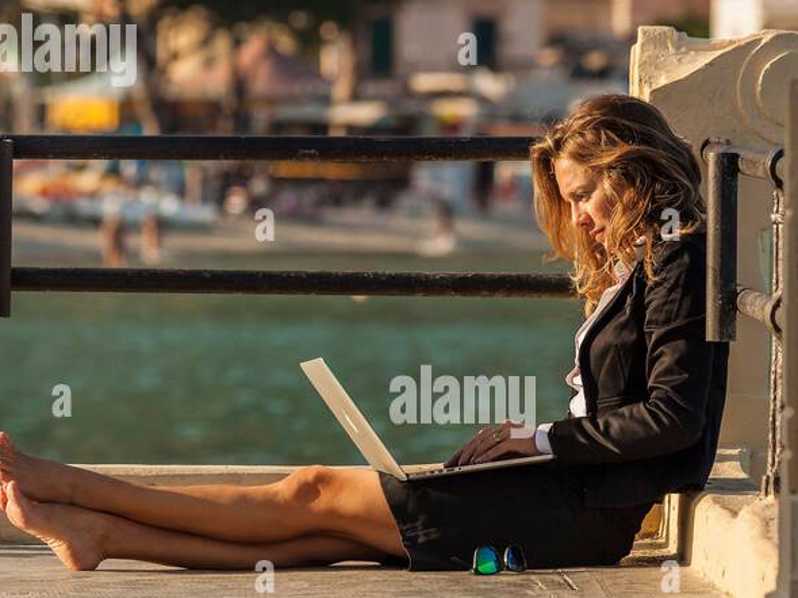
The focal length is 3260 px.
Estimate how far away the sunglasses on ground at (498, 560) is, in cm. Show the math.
Edge pixels: (472, 562), (525, 562)
Actual size ≈ 10.2 cm
Apparent size = 525 - 472 = 53 px
Depth = focal length × actual size / apparent size = 3260 × 10.2 / 53 = 627.4 cm
